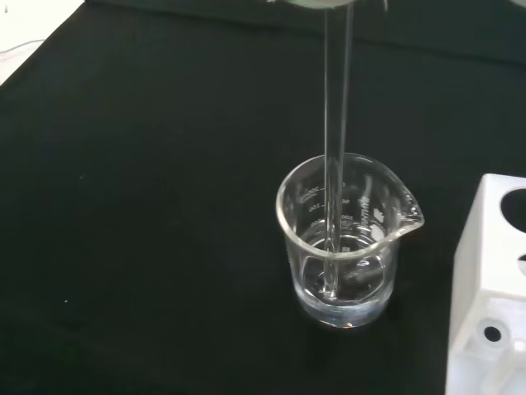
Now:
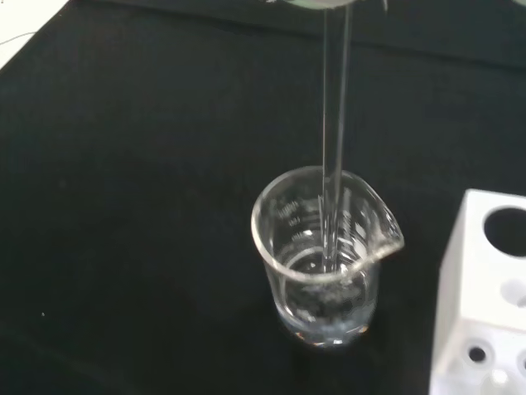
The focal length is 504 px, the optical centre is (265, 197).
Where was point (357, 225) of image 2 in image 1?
[375, 210]
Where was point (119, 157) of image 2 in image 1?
[136, 151]
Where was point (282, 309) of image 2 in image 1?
[301, 290]
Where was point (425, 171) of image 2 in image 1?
[436, 163]
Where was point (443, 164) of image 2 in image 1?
[453, 156]
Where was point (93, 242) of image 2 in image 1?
[112, 232]
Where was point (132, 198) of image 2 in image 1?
[150, 190]
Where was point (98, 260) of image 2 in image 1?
[118, 249]
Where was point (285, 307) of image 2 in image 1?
[304, 288]
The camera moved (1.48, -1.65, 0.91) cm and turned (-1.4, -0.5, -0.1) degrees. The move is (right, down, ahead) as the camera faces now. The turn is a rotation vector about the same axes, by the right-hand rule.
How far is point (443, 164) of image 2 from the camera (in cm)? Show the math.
Same point in image 1: (453, 156)
Lens distortion: small
With the camera's turn undone = (453, 156) rotated by (1.4, 0.5, 0.1) degrees = (459, 144)
Shift in y = 144 - 164 = -20 px
Pixels from centre = 144 - 197 = -53 px
Depth = (focal length × move down - pixels from centre × move ahead) / shift = (504 × (-1.65) - (-53) × 0.91) / (-20) = (-831.6 - (-48.23)) / (-20) = -783.37 / (-20) = 39.2 cm
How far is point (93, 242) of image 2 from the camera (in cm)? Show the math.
Same point in image 1: (112, 232)
Lens distortion: small
With the camera's turn undone = (112, 232) rotated by (1.4, 0.5, 0.1) degrees = (117, 219)
Shift in x = 117 - 93 = 24 px
Pixels from centre = 117 - 265 = -148 px
Depth = (focal length × move right - pixels from centre × move ahead) / shift = (504 × 1.48 - (-148) × 0.91) / 24 = (745.92 - (-134.68)) / 24 = 880.6 / 24 = 36.7 cm
